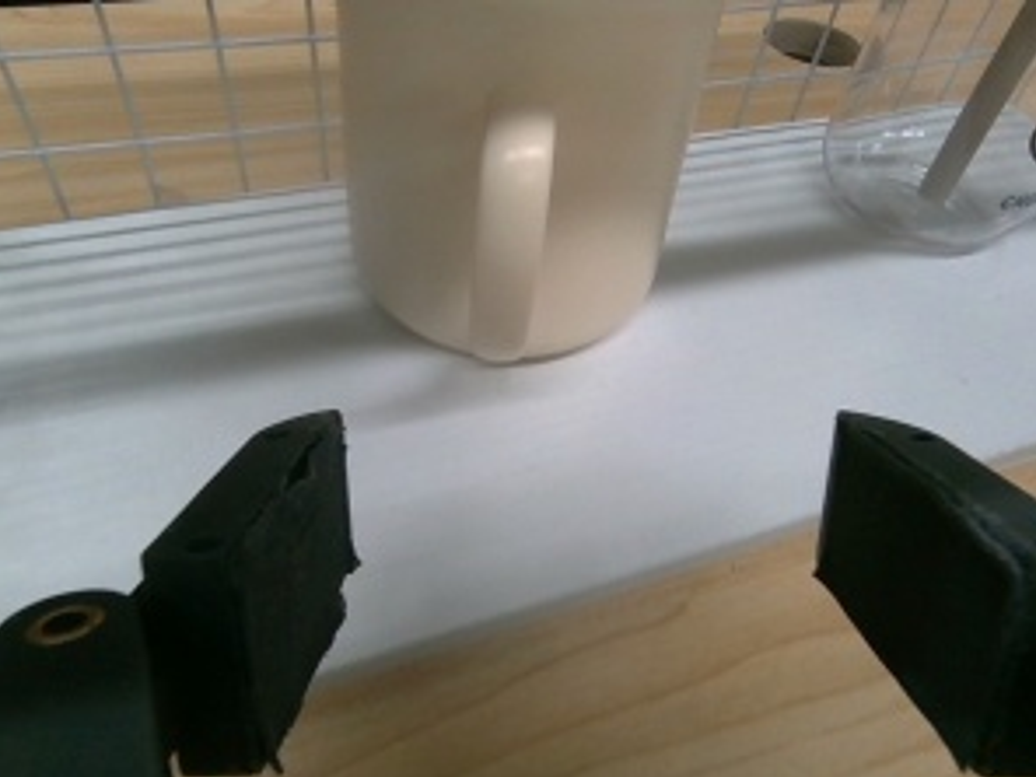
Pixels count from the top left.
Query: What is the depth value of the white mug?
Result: 5.1 inches.
